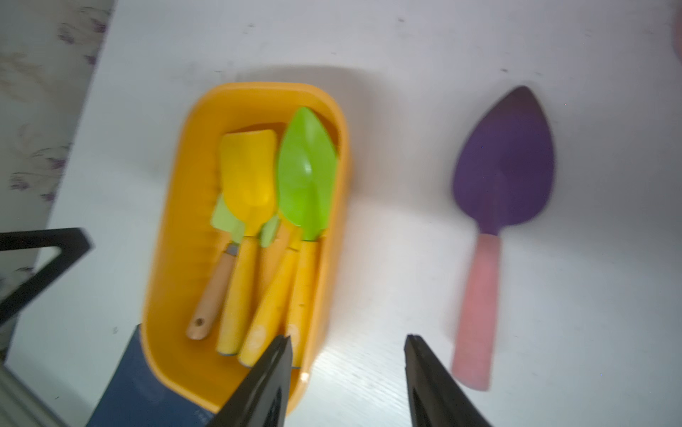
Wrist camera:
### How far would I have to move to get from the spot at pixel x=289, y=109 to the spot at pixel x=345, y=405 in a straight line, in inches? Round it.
Around 10 inches

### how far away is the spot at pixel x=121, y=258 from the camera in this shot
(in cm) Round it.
Around 31 centimeters

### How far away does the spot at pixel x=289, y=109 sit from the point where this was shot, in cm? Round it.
Around 22 centimeters

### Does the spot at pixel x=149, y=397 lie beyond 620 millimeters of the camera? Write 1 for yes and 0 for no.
0

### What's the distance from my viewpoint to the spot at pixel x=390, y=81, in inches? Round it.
Around 9 inches

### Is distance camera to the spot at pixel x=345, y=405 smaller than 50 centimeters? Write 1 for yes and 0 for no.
1

